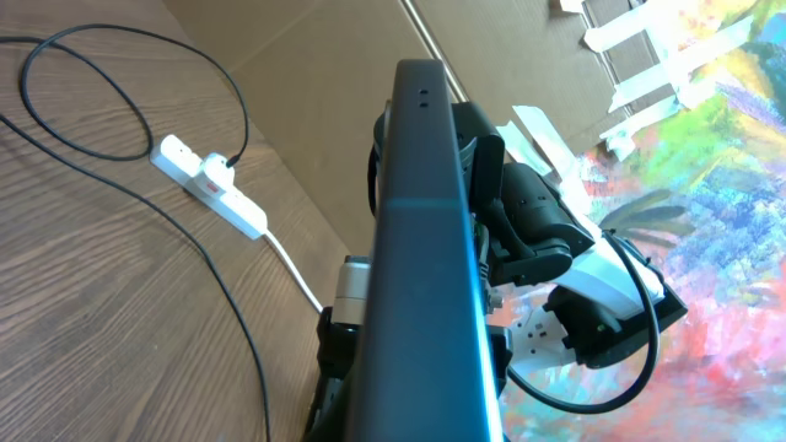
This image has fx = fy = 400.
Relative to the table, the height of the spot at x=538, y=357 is 0.322 meters.
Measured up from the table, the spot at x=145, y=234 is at 0.000 meters.
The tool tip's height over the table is 0.323 meters.
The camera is 0.362 meters above the table.
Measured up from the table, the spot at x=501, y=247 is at 0.355 meters.
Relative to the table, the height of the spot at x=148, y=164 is 0.000 meters.
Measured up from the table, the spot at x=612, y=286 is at 0.421 meters.
